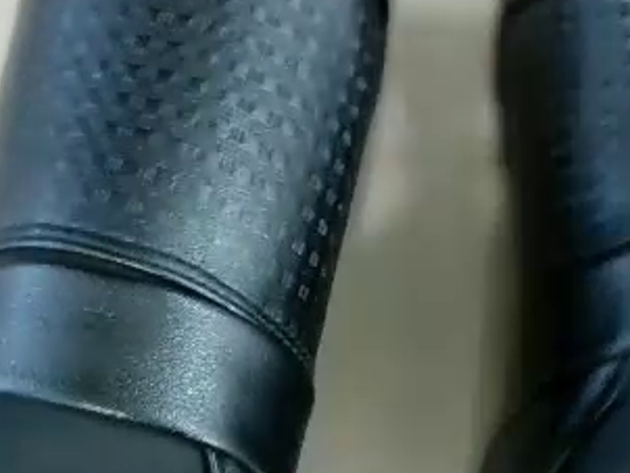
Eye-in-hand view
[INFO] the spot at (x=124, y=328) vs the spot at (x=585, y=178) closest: spot at (x=124, y=328)
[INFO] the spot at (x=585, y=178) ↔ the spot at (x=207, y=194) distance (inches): 3.4
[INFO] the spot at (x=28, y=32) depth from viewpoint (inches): 4.9
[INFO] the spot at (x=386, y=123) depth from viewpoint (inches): 8.2
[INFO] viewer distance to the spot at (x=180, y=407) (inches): 4.0
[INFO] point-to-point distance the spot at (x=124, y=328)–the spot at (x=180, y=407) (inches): 0.5
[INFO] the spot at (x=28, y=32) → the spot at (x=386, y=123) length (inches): 4.3
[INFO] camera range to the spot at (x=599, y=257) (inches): 5.9
